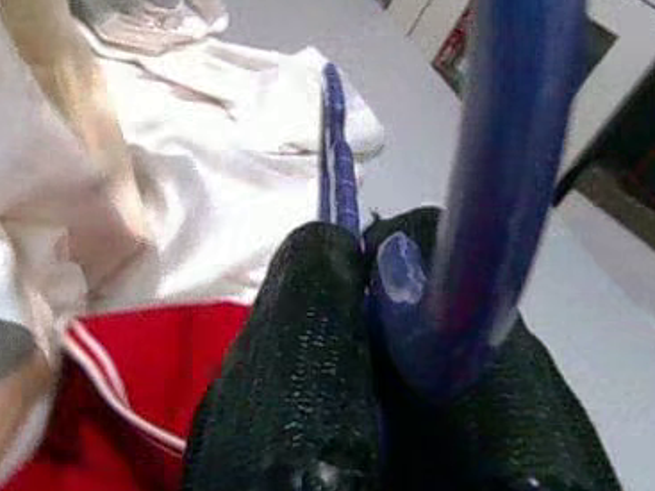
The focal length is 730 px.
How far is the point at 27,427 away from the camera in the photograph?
7.72 inches

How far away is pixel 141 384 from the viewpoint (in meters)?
0.216

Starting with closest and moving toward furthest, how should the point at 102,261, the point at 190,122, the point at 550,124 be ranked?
the point at 550,124 < the point at 102,261 < the point at 190,122

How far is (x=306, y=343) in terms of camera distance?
2.54 inches

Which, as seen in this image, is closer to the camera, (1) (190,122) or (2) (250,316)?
(2) (250,316)

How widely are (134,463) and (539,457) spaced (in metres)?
0.171

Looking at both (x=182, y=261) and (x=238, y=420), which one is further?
(x=182, y=261)

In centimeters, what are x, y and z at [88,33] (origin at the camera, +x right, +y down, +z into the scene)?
(-16.6, -14.7, 48.1)

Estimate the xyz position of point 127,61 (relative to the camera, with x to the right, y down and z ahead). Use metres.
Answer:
(-0.138, -0.126, 0.479)

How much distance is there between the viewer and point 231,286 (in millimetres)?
359

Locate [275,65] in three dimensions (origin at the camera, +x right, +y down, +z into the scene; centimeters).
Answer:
(-4.1, -14.1, 55.1)

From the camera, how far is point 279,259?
0.081 m

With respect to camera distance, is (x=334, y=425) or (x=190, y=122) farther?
(x=190, y=122)

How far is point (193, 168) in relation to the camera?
40.7 centimetres

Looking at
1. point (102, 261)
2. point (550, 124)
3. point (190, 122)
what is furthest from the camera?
point (190, 122)

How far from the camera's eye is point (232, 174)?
1.416 feet

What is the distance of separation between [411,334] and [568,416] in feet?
0.049

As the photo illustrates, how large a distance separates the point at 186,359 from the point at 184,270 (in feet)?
0.380

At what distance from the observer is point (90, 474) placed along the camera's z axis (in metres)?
0.204

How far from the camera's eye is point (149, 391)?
21.6cm

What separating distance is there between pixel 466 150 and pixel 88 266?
245mm

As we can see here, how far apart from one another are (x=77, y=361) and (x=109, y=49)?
326 millimetres

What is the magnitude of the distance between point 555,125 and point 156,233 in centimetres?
31.1
